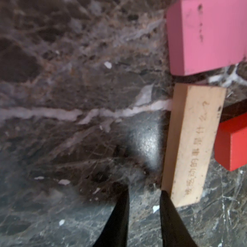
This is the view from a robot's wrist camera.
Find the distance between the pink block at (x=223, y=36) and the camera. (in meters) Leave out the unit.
0.065
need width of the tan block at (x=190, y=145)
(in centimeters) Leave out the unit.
2.8
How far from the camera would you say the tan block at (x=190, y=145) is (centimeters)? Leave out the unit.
8.0
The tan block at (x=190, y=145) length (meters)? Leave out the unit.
0.074
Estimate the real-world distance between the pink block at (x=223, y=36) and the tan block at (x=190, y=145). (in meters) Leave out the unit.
0.054
